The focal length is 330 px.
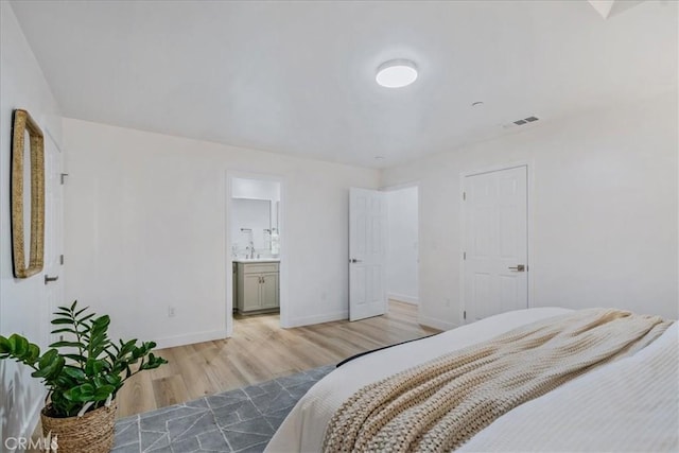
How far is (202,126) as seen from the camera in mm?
3447

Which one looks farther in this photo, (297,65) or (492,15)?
(297,65)

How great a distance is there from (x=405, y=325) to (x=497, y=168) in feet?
7.80

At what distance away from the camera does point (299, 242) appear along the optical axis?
466cm

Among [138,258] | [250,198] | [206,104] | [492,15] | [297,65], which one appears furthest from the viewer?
[250,198]

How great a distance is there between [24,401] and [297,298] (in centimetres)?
297

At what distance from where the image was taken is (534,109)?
9.81 feet

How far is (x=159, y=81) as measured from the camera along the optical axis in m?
2.47

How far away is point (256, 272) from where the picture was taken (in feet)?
17.1

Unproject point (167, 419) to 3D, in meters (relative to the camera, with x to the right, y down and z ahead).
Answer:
(-1.14, 1.28, 2.19)

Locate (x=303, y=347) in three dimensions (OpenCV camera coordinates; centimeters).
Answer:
(-39, 134, 368)

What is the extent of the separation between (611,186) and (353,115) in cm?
238

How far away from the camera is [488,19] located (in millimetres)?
1784

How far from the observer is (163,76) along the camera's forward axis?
7.88 ft

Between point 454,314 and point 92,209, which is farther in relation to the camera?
point 454,314

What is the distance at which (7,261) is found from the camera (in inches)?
64.7

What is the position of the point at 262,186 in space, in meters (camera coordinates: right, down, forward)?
(-1.40, -0.73, 6.04)

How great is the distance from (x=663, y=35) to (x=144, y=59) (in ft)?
10.4

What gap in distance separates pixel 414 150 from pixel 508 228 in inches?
59.2

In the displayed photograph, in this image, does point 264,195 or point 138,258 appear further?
point 264,195

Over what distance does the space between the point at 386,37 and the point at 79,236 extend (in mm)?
3327

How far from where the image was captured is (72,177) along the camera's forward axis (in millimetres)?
3230

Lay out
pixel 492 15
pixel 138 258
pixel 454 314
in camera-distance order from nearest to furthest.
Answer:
pixel 492 15 → pixel 138 258 → pixel 454 314
